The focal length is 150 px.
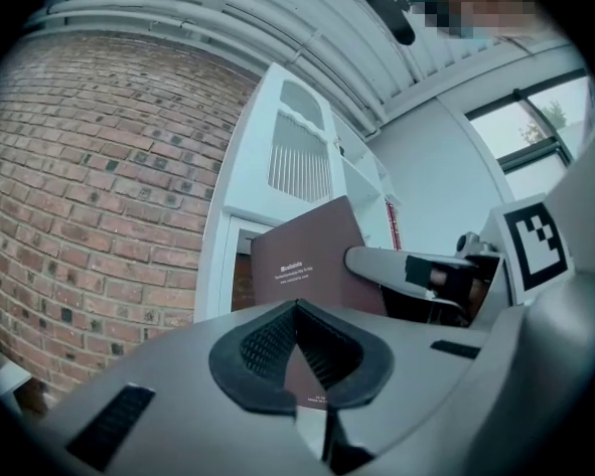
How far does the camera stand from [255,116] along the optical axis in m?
0.251

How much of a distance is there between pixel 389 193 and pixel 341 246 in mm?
771

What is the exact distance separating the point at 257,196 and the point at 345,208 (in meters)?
0.136

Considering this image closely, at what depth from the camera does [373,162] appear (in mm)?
763

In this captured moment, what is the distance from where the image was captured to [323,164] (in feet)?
1.242

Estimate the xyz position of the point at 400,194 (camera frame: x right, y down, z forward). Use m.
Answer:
(0.864, -0.355, 1.107)

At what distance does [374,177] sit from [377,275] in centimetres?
80.5

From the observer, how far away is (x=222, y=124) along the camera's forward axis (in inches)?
21.18

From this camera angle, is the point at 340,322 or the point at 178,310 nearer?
the point at 340,322

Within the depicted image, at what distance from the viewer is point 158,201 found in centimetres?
35.9

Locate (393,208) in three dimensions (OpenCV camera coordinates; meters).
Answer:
(0.539, -0.159, 0.765)

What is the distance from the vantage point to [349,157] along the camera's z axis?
0.827 metres

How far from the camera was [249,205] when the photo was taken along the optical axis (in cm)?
21.3

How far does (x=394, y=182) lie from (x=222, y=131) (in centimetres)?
133.9

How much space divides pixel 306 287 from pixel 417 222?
1.216 metres

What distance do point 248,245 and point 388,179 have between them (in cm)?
107.8

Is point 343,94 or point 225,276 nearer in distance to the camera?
point 225,276

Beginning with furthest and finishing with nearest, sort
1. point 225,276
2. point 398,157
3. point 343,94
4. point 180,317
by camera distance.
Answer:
point 398,157 → point 343,94 → point 180,317 → point 225,276

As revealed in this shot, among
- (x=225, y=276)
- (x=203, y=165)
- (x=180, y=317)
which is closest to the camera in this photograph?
(x=225, y=276)

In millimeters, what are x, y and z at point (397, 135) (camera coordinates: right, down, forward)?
(1015, -1023, 1183)

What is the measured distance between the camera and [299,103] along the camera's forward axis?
38.1cm

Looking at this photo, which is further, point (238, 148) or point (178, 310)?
point (178, 310)

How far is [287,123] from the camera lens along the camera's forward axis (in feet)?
1.073
